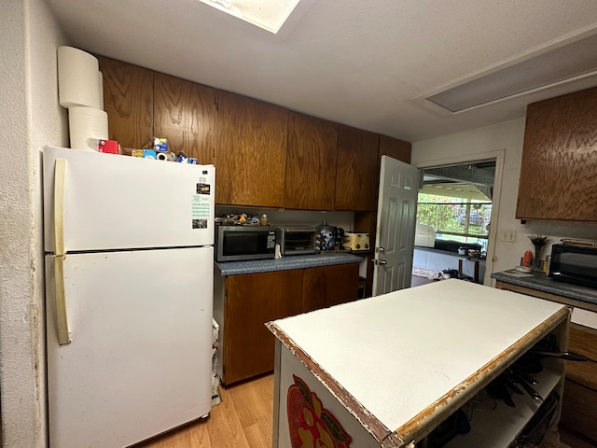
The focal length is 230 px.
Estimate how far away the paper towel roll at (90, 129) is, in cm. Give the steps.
Endpoints: (88, 107), (88, 151)
Real span ~ 22.7 cm
Span in the image = 151 - 107 = 44 px
Distance from the camera = focal length * real span / span in the image = 230 * 22.7 / 44 = 118.7 cm
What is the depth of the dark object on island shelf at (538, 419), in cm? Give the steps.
Endpoints: (556, 392), (517, 447)
Real span ~ 28.2 cm
Span in the image = sqrt((556 - 517)**2 + (447 - 392)**2) = 67 px
Distance from the camera = focal length * real span / span in the image = 230 * 28.2 / 67 = 96.8 cm
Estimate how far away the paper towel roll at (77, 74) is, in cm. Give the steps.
Endpoints: (67, 46), (67, 108)
Real span ~ 31.3 cm
Span in the image = 108 - 46 = 62 px
Distance from the camera = focal length * real span / span in the image = 230 * 31.3 / 62 = 116.1 cm
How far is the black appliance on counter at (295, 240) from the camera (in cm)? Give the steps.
Endpoints: (280, 242), (316, 241)
Real span ~ 33.6 cm
Span in the image = sqrt((316 - 280)**2 + (242 - 241)**2) = 36 px
Distance from the camera = focal length * real span / span in the image = 230 * 33.6 / 36 = 214.7 cm
